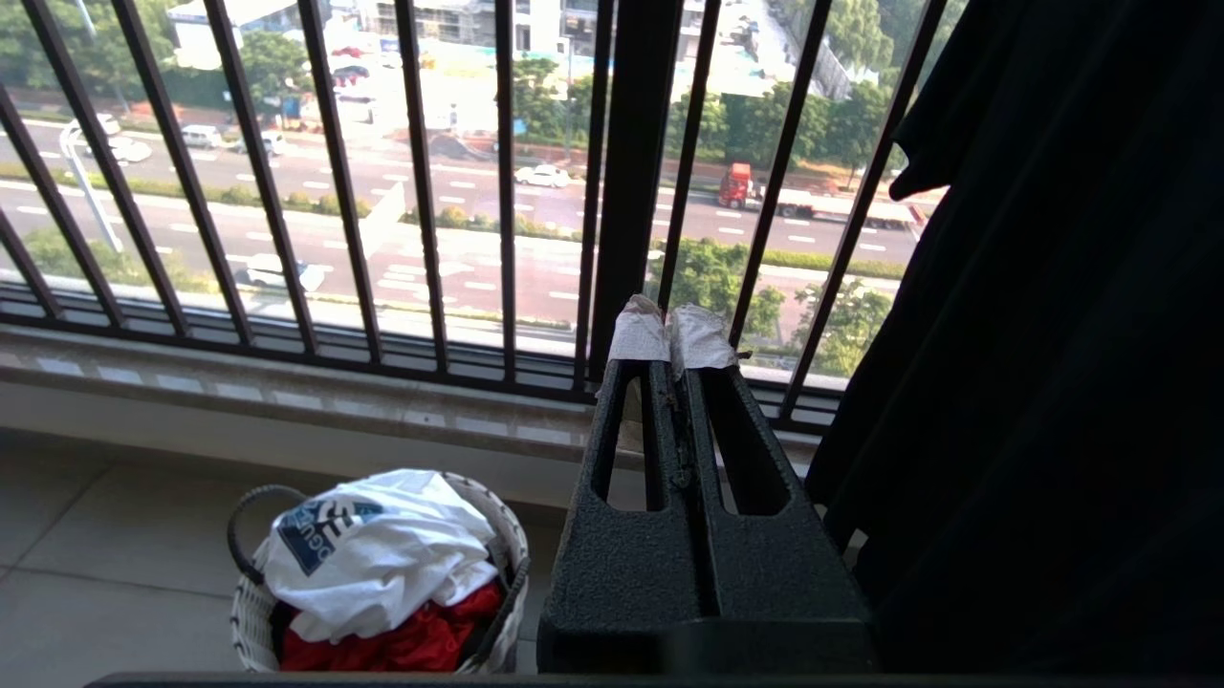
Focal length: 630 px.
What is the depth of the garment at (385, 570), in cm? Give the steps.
Physical size ≈ 19.8 cm
Endpoints: (350, 482), (405, 620)
Apparent size = √((405 - 350)² + (620 - 482)²) = 149 px
Depth = focal length × physical size / apparent size = 630 × 19.8 / 149 = 83.7 cm
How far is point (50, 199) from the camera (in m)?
1.019
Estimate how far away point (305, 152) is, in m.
0.943
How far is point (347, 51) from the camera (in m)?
0.834
